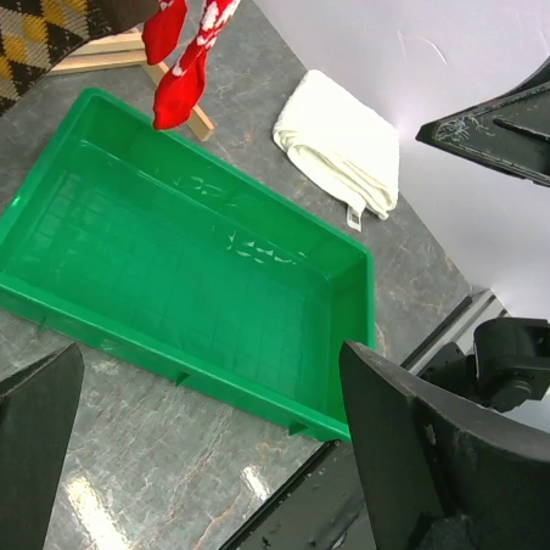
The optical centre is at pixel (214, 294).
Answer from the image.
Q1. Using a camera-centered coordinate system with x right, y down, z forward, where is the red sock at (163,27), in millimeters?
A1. (-36, -184, 326)

